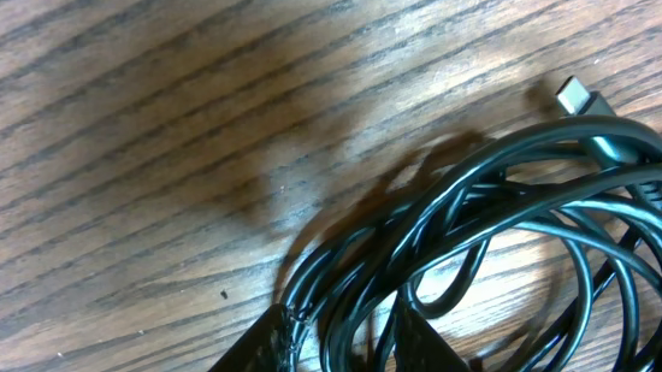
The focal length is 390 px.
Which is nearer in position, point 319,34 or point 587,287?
point 319,34

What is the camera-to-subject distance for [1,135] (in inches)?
3.70

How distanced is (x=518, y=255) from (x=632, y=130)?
54 millimetres

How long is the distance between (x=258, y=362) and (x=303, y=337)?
0.059 meters

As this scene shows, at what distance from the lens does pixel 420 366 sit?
6.8 cm

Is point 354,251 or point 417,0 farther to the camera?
point 354,251

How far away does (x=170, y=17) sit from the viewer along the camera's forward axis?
3.49 inches

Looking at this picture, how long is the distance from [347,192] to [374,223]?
0.46 inches

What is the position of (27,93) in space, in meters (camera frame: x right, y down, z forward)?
(-0.069, -0.021, 0.091)

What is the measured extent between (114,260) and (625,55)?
5.99 inches

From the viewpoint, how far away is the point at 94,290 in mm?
112

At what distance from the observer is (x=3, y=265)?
106mm

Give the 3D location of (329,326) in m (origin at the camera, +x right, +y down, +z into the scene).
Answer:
(0.000, 0.041, 0.114)

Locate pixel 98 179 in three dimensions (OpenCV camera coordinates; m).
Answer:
(-0.059, -0.002, 0.100)

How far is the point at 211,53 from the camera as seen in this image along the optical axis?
0.303ft

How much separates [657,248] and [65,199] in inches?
6.12

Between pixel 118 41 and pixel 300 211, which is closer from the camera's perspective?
pixel 118 41

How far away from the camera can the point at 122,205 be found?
0.340 feet

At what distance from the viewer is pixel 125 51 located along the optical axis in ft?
0.296

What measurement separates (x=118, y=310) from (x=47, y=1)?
81 millimetres

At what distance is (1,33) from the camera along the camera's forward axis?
3.40 inches
